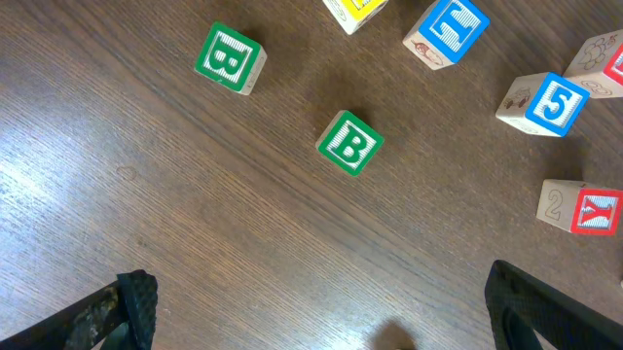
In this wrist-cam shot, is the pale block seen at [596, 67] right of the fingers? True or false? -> true
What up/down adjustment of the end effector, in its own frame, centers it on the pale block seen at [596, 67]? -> 4.7 cm up
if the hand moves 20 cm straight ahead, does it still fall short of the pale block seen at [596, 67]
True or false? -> false
